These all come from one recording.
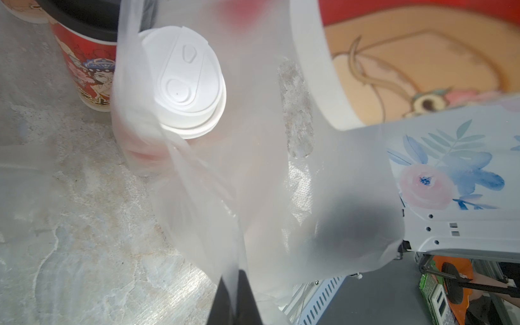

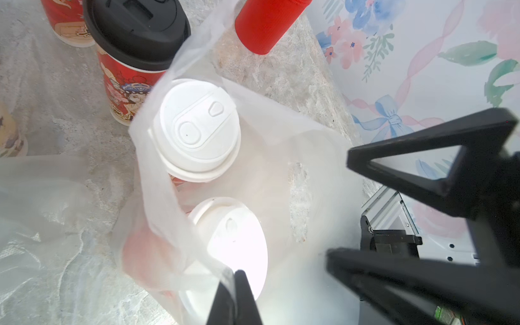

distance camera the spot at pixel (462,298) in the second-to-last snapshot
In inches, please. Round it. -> 31 inches
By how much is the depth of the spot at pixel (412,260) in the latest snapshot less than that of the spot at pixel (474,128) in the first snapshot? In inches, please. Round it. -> 17 inches
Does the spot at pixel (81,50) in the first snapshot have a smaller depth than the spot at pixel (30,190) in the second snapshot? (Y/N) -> Y
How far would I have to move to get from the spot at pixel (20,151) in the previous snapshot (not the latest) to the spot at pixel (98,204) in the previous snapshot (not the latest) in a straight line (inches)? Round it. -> 4 inches
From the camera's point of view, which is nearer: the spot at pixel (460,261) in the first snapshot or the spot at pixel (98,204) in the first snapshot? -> The spot at pixel (98,204) in the first snapshot
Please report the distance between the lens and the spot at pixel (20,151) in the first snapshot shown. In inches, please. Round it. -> 8 inches
